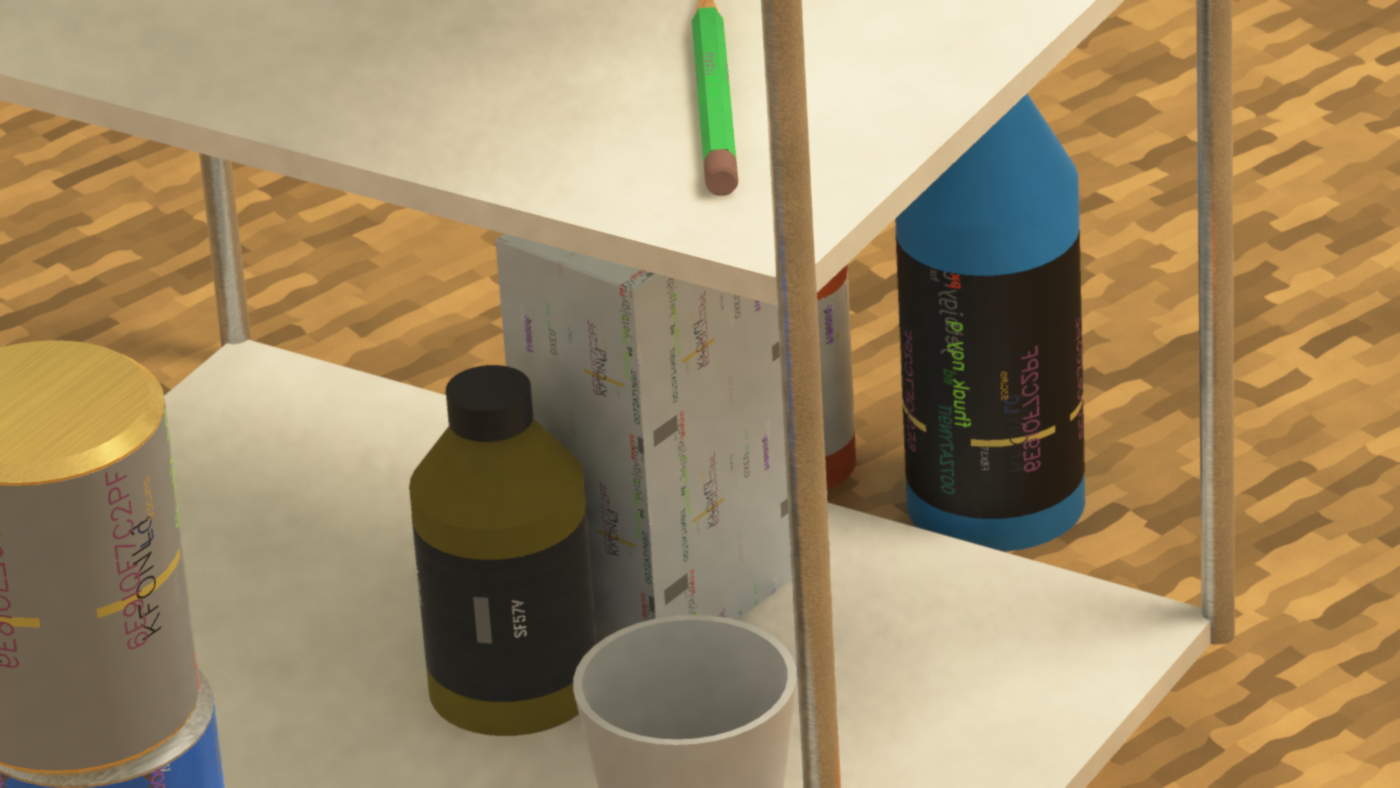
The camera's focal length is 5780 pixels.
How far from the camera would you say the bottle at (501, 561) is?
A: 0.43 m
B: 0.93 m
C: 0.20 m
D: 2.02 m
D
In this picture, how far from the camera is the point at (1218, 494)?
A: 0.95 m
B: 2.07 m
B
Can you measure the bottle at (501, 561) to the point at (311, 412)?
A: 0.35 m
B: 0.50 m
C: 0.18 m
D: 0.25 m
D
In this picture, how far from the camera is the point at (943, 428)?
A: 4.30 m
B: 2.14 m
B
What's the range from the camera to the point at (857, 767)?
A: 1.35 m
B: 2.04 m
B
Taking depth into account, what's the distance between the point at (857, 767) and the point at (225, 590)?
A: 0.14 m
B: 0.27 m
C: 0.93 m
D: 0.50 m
B
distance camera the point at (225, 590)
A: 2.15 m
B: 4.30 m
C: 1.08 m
A
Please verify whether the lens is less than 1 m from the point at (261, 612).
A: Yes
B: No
B
